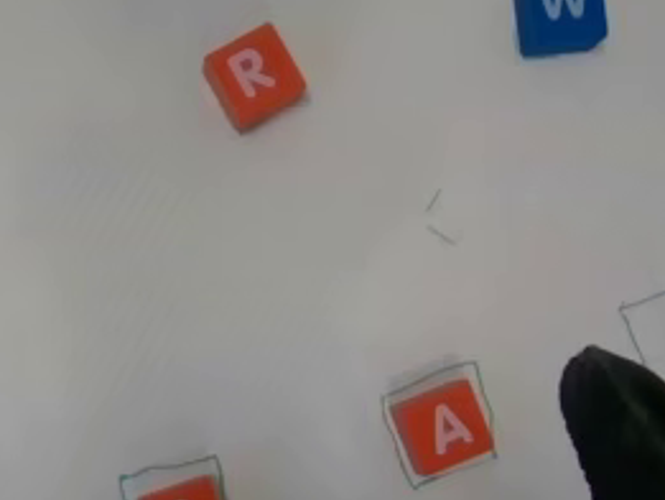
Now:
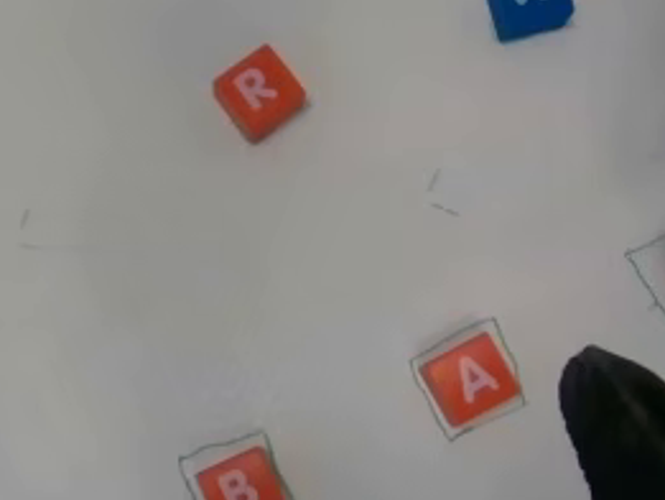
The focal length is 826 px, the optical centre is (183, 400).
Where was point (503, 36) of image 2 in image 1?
[526, 51]
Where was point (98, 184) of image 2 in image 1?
[60, 158]
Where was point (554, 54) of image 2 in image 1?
[575, 78]
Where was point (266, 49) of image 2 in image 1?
[268, 28]
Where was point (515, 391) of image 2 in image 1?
[488, 446]
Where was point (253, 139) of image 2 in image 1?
[242, 128]
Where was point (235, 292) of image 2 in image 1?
[202, 300]
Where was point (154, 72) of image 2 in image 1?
[137, 35]
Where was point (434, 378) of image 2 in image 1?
[405, 422]
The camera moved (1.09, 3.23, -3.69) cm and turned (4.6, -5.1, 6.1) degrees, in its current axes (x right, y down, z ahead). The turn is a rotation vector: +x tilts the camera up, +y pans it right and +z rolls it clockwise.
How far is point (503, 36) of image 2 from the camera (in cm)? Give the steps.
In image 1: (526, 51)
Lens distortion: small
With the camera's turn undone = (526, 51) rotated by (-4.6, 5.1, -6.1) degrees = (566, 77)
Disparity in x = 566 − 503 = 63 px
Pixels from centre = 566 − 183 = 383 px
Depth = (focal length × move right − pixels from centre × move ahead) / disparity = (826 × 1.09 − 383 × (-3.69)) / 63 = (900.34 − (-1413.27)) / 63 = 2313.61 / 63 = 36.7 cm
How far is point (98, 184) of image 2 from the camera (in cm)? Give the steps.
In image 1: (60, 158)
Lens distortion: small
With the camera's turn undone = (60, 158) rotated by (-4.6, 5.1, -6.1) degrees = (115, 241)
Disparity in y = 241 − 184 = 57 px
Pixels from centre = 241 − 400 = -159 px
Depth = (focal length × move down − pixels from centre × move ahead) / disparity = (826 × 3.23 − (-159) × (-3.69)) / 57 = (2667.98 − 586.71) / 57 = 2081.27 / 57 = 36.5 cm
